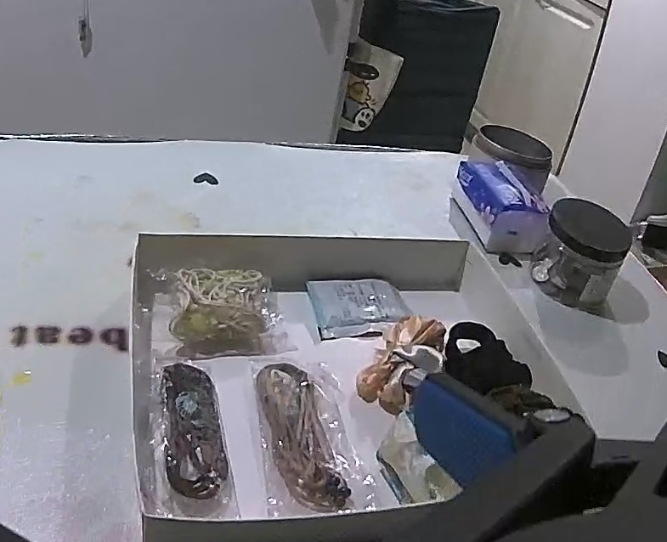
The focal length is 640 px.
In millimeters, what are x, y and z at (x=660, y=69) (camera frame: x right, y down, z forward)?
(1041, -584, 1708)

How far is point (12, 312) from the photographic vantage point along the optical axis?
0.47 m

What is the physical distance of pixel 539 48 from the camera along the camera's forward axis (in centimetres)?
230.0

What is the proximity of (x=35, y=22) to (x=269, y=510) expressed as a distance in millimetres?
1157

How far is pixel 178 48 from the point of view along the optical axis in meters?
1.27

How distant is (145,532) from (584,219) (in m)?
0.52

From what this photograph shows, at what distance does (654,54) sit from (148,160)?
1.69m

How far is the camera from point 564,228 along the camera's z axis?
0.62 m

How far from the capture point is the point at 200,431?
0.41 meters

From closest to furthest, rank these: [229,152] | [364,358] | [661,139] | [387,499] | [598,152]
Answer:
[387,499] → [364,358] → [229,152] → [661,139] → [598,152]

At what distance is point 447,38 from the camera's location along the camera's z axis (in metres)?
1.49

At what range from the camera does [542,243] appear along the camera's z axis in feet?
2.20

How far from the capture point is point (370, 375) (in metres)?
0.48

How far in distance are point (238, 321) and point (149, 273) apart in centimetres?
9.6

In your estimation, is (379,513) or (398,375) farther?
(398,375)

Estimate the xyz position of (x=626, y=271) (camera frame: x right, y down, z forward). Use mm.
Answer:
(366, 6, 728)

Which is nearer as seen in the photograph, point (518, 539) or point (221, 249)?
point (518, 539)

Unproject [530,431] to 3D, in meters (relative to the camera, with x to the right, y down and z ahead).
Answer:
(0.034, 0.027, 0.103)

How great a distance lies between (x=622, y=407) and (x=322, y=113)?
3.610ft

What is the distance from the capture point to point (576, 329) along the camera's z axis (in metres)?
0.61

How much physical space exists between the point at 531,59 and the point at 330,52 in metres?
1.32

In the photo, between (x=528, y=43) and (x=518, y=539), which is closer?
(x=518, y=539)

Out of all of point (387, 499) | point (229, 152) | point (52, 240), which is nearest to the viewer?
point (387, 499)
